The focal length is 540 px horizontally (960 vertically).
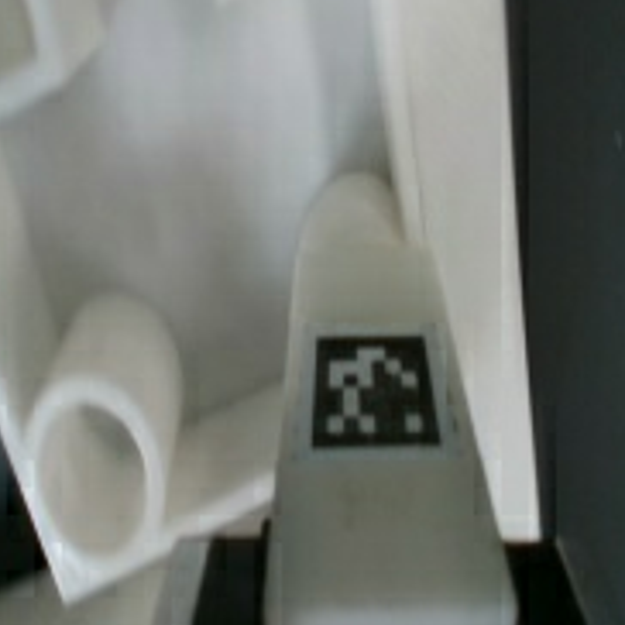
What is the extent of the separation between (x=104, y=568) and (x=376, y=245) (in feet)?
0.272

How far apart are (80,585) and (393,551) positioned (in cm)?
10.5

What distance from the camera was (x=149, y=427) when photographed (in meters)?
0.133

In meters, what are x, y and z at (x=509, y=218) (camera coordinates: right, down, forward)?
(0.045, -0.012, 0.121)

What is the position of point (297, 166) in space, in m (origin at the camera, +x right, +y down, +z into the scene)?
(-0.004, -0.022, 0.145)

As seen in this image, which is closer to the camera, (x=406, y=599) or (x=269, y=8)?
(x=406, y=599)

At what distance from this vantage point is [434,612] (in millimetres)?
64

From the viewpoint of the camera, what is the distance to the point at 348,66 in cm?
13.8

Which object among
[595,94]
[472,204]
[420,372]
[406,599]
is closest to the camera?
[406,599]

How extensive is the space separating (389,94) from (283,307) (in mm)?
53

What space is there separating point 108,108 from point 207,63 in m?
0.026

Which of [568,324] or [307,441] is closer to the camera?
[307,441]

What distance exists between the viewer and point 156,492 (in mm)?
138

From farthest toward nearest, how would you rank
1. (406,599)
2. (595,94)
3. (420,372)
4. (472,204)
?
(595,94), (472,204), (420,372), (406,599)

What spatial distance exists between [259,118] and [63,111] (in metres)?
0.048

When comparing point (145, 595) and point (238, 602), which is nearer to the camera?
point (238, 602)

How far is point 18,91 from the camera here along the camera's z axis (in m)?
0.114

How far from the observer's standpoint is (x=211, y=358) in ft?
0.518

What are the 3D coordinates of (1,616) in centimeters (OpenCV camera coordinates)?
(-9.4, 5.2, 17.2)

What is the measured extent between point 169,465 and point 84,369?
2.6 cm

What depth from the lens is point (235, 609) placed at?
73 millimetres

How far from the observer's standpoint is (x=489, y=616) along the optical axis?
0.208 ft

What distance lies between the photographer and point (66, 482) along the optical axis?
143 millimetres
